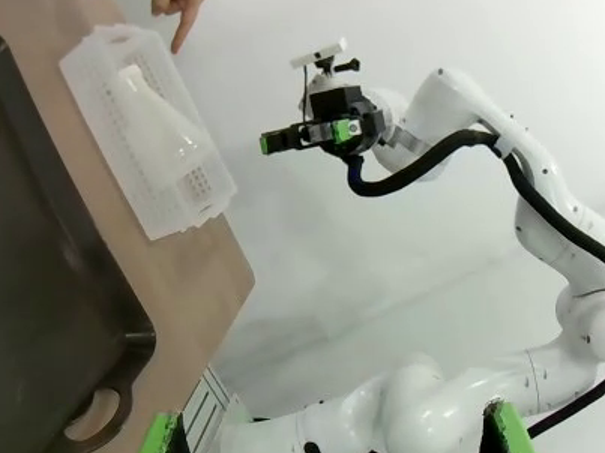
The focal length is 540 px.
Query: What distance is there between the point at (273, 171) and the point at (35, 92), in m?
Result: About 1.00 metres.
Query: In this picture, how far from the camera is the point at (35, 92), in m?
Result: About 0.58 metres.
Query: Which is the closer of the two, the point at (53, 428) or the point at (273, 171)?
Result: The point at (53, 428).
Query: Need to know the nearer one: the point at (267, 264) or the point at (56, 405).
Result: The point at (56, 405).
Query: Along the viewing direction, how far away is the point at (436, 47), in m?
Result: About 1.40 metres.
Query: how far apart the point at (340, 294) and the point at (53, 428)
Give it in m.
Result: About 1.32 metres.
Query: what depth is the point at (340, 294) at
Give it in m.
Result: About 1.68 metres.
